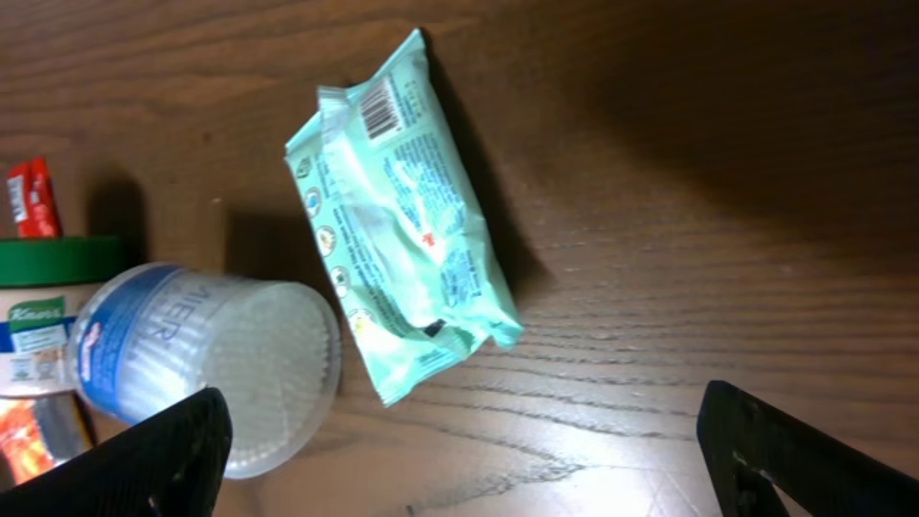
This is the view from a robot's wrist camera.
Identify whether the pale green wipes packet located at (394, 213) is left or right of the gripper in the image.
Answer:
left
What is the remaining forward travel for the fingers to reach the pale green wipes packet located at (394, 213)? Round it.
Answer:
4in
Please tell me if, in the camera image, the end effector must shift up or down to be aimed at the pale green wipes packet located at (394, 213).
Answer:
up
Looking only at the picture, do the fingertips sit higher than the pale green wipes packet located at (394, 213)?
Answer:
no
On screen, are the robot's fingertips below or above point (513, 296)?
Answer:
below
